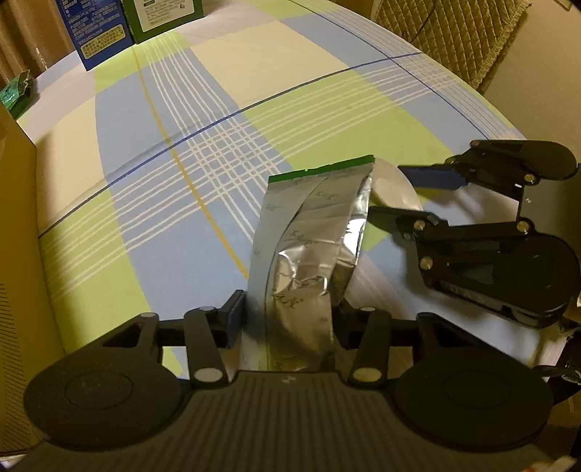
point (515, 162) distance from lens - 5.0 inches
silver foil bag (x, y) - (308, 247)
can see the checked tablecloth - 1
